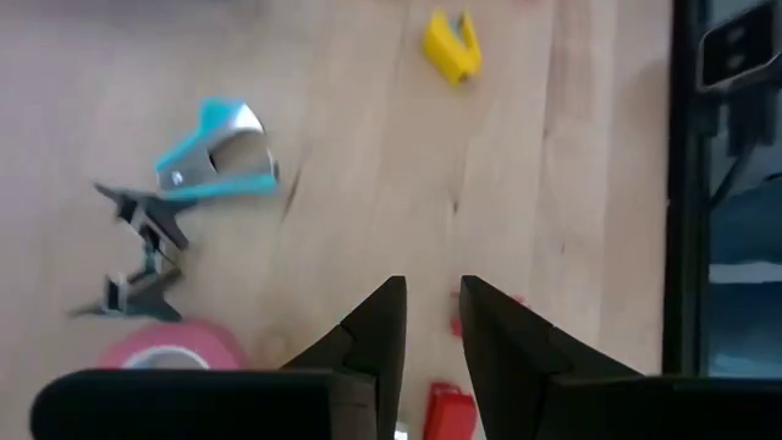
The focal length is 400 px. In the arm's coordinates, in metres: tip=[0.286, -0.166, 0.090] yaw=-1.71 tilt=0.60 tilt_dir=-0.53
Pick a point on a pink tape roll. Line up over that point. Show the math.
Pink tape roll: at (199, 340)
Spot straight below the gripper: (366, 298)
Gap right in the image ≈ -0.074 m
Gap up in the image ≈ -0.017 m
Image right, in the arm's axes = (cos(yaw), sin(yaw)) = (cos(-1.71), sin(-1.71)) = (-0.139, -0.990)
Image up, in the arm's axes = (-sin(yaw), cos(yaw)) = (0.990, -0.139)
Move = gap right · image right + gap up · image up = -0.074 · (-0.139, -0.990) + (-0.017) · (0.990, -0.139) = (-0.007, 0.076) m
Target = tip + move = (0.286, -0.166) + (-0.007, 0.076) = (0.279, -0.090) m
Length of the move = √((-0.007)² + 0.076²) = 0.076 m
Lined up to begin with (within 0.02 m)? 0.076 ≥ 0.02, so no
